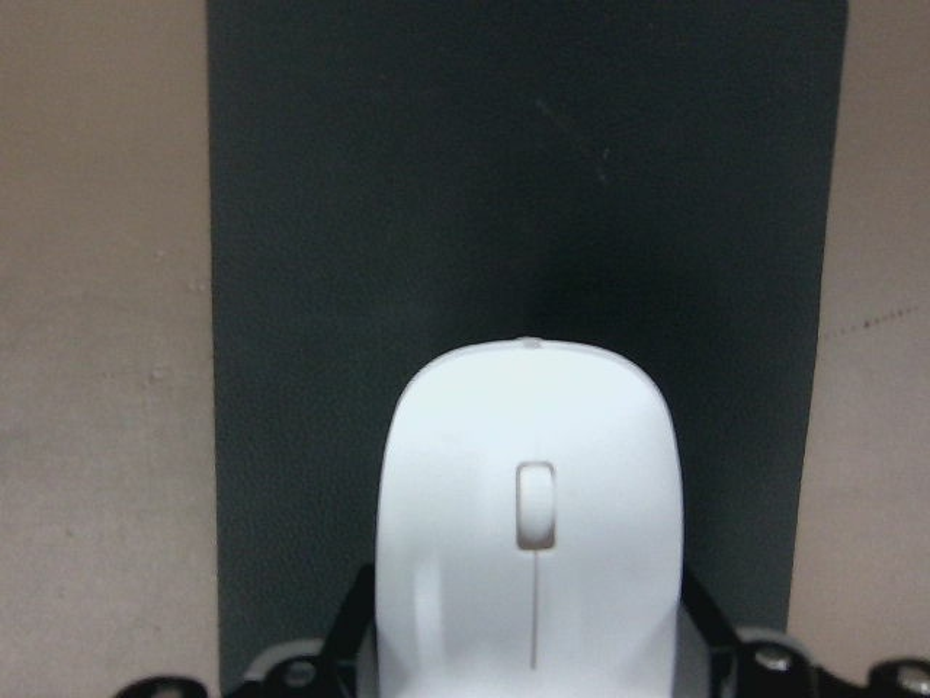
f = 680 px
1. How far away from the fingertips is the mouse seen at <528, 546>?
4 centimeters
